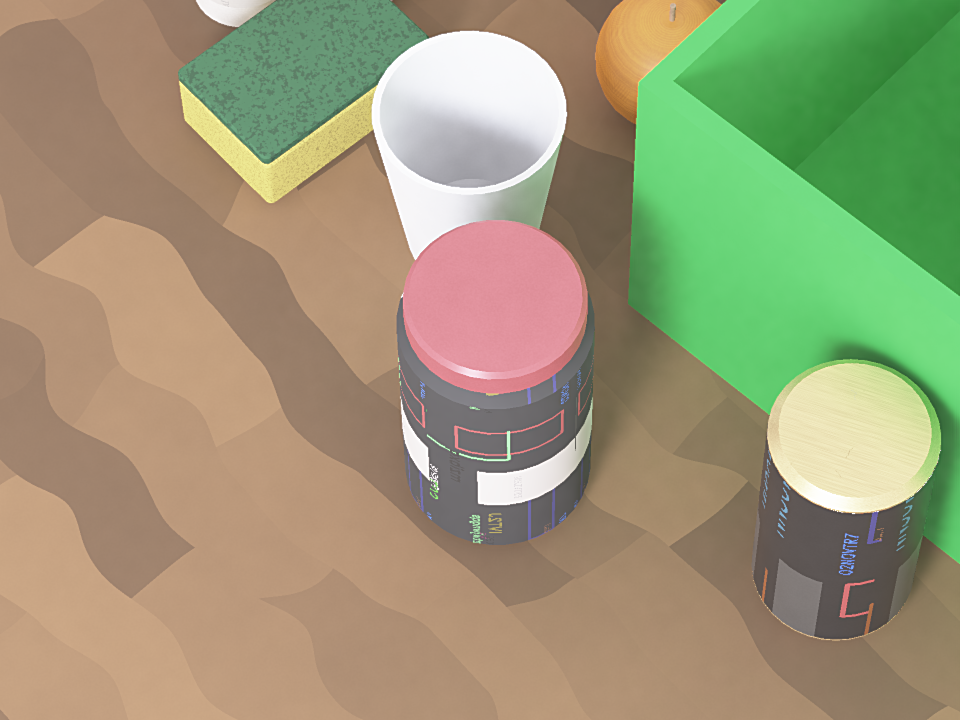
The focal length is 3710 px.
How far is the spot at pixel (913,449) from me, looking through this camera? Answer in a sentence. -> From where the picture was taken, the spot at pixel (913,449) is about 1.40 m away.
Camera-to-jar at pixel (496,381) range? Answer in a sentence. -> The range from the camera to the jar at pixel (496,381) is 1.40 m.
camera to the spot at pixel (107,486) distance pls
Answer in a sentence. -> The distance from the camera to the spot at pixel (107,486) is 1.54 m.
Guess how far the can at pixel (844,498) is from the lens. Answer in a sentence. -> The distance between the lens and the can at pixel (844,498) is 1.40 m.
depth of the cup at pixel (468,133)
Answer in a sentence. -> The distance from the camera to the cup at pixel (468,133) is 1.58 m.
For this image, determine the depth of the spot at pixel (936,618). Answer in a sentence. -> The spot at pixel (936,618) lies at roughly 1.50 m from the camera.
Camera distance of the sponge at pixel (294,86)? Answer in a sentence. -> The camera is separated from the sponge at pixel (294,86) by 1.59 m.
